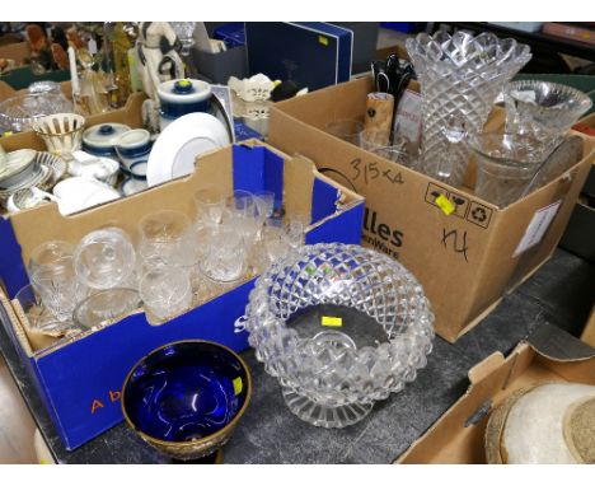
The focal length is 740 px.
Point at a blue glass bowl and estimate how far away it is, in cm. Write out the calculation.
Pixel: (187, 397)
Edge pixels: (127, 421), (248, 372)
Span in pixels = sqrt((248 - 127)**2 + (421 - 372)**2) = 131 px
Actual span ~ 17.1 cm
Depth = focal length * actual span / span in pixels = 740 * 17.1 / 131 = 96.6 cm
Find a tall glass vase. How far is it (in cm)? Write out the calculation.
Pixel: (459, 92)
Edge pixels: (434, 176), (477, 36)
Span in pixels = sqrt((477 - 434)**2 + (176 - 36)**2) = 146 px
Actual span ~ 24.3 cm
Depth = focal length * actual span / span in pixels = 740 * 24.3 / 146 = 123.2 cm
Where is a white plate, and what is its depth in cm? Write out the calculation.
Pixel: (183, 146)
Edge pixels: (146, 176), (218, 120)
Span in pixels = sqrt((218 - 146)**2 + (176 - 120)**2) = 91 px
Actual span ~ 15.6 cm
Depth = focal length * actual span / span in pixels = 740 * 15.6 / 91 = 126.9 cm
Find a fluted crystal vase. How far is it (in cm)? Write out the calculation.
Pixel: (345, 344)
Edge pixels: (249, 299), (426, 361)
Span in pixels = sqrt((426 - 249)**2 + (361 - 299)**2) = 188 px
Actual span ~ 26.4 cm
Depth = focal length * actual span / span in pixels = 740 * 26.4 / 188 = 103.9 cm
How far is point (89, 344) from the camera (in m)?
0.932
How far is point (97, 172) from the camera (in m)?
1.251
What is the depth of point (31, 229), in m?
1.097
